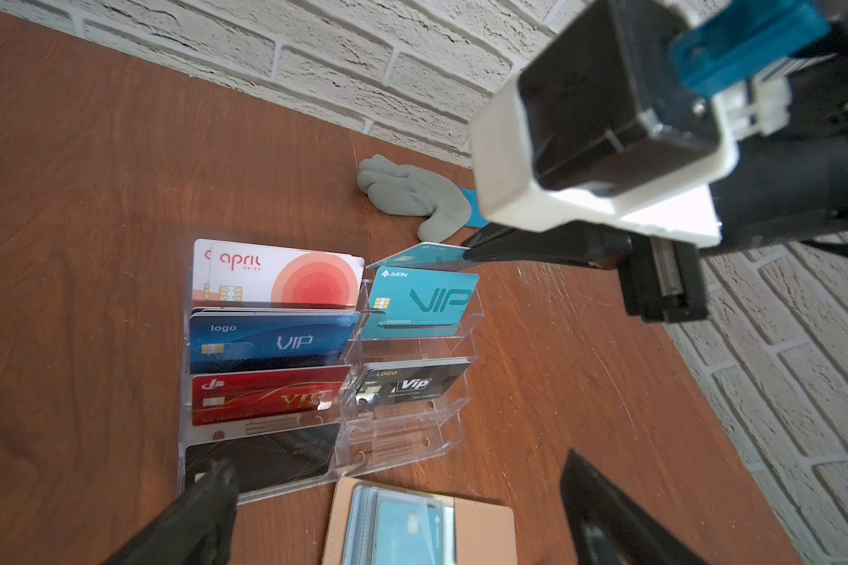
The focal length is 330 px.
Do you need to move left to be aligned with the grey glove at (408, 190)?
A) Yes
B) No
B) No
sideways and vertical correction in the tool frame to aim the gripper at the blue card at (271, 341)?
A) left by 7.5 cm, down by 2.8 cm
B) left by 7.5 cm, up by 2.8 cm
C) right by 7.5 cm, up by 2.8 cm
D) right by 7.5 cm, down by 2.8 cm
A) left by 7.5 cm, down by 2.8 cm
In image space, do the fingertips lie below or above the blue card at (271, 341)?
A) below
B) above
A) below
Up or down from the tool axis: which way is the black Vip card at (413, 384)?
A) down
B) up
A) down
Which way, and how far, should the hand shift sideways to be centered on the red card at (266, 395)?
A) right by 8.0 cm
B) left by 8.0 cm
B) left by 8.0 cm
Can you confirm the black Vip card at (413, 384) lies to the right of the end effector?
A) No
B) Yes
B) Yes
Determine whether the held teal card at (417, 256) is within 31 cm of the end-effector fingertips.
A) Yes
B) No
A) Yes
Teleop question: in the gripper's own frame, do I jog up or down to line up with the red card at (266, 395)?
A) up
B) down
B) down
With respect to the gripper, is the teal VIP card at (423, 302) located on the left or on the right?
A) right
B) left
A) right
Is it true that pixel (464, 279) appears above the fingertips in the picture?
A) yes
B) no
A) yes
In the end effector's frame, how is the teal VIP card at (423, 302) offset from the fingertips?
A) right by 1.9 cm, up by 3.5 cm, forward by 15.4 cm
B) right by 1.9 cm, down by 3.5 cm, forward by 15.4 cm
B) right by 1.9 cm, down by 3.5 cm, forward by 15.4 cm
